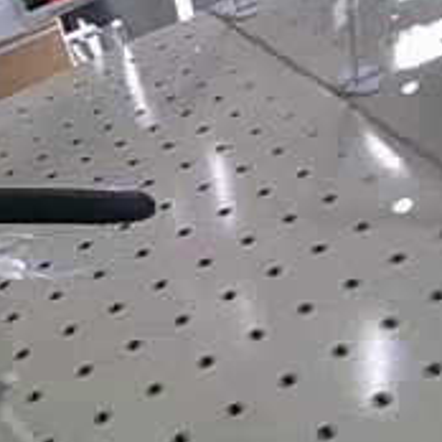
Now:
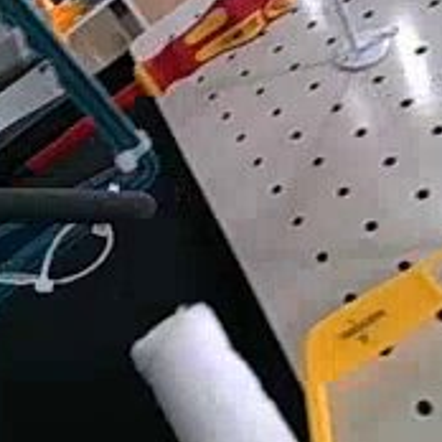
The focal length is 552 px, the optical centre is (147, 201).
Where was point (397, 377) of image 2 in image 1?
out of view
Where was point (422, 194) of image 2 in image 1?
out of view
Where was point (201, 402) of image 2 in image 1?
out of view
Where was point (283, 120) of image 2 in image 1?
out of view
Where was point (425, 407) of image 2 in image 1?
out of view
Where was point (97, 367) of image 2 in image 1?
out of view
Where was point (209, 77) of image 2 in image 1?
out of view
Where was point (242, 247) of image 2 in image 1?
out of view
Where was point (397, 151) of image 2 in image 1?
out of view
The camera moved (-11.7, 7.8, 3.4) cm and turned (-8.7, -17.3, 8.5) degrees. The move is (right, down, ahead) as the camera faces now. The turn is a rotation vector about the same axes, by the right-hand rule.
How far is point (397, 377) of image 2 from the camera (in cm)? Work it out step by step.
Same point in image 1: out of view, so can't triangulate
Depth by eye ≈ 23.0 cm
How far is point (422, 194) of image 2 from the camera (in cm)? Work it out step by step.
Same point in image 1: out of view, so can't triangulate
Depth by eye ≈ 27.4 cm
